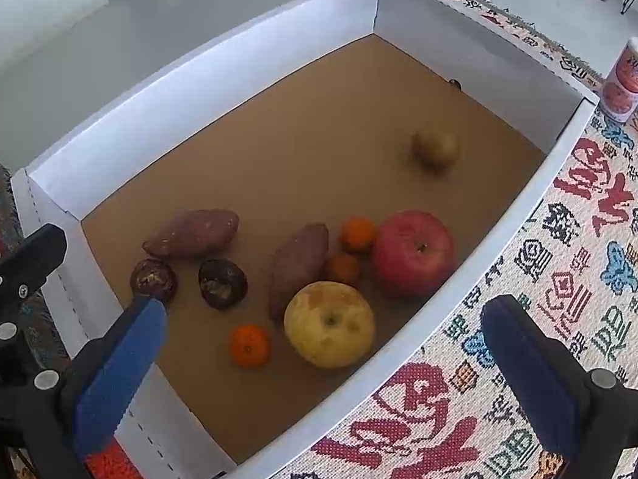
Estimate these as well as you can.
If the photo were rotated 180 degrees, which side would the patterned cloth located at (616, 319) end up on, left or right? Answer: left
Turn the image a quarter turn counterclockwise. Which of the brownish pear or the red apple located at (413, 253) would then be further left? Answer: the brownish pear
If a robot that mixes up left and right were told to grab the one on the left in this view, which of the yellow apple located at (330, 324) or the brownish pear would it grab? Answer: the brownish pear
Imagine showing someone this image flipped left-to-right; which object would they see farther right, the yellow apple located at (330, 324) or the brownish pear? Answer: the yellow apple
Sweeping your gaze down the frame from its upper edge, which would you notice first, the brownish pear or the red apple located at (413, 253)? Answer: the brownish pear
